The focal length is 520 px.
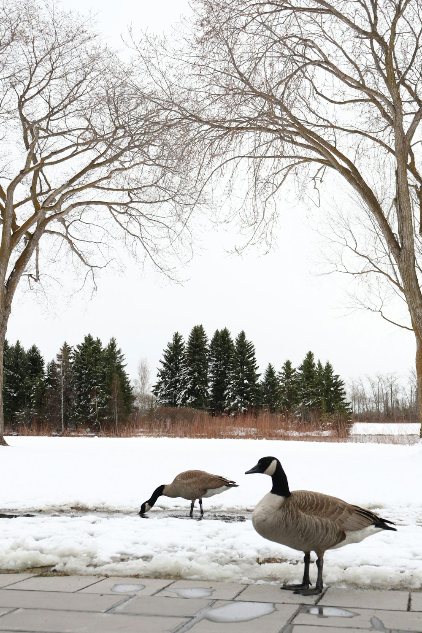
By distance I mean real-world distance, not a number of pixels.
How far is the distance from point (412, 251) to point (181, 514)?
8749 millimetres

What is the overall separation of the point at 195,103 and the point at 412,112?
5.88 m

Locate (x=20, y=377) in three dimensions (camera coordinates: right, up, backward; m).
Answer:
(-18.98, -6.06, -51.19)

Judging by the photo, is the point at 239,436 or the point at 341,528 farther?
the point at 239,436

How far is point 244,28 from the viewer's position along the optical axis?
957cm

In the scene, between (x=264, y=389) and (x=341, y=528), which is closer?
(x=341, y=528)

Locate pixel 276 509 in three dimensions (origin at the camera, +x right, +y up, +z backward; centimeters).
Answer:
(45, -133, -354)

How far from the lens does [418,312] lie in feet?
40.5

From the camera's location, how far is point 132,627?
2.81 m

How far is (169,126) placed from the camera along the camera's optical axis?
37.6ft

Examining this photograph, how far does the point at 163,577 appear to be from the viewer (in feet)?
13.1

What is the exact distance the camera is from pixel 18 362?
5156cm

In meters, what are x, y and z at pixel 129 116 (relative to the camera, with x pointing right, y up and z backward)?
(-1.87, 4.62, -11.88)

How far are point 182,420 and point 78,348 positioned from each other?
25.1 m

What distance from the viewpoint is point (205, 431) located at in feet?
66.9

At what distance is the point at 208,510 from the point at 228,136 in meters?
8.07

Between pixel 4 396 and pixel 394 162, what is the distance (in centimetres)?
4510

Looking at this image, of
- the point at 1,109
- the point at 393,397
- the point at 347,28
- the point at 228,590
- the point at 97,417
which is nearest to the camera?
the point at 228,590

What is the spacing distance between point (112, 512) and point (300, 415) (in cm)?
2585

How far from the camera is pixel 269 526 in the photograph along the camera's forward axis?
3.50 m

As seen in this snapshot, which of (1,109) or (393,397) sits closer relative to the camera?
(1,109)

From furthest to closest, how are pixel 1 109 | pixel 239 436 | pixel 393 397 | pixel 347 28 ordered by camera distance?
1. pixel 393 397
2. pixel 239 436
3. pixel 1 109
4. pixel 347 28

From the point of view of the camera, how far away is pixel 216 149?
37.3ft
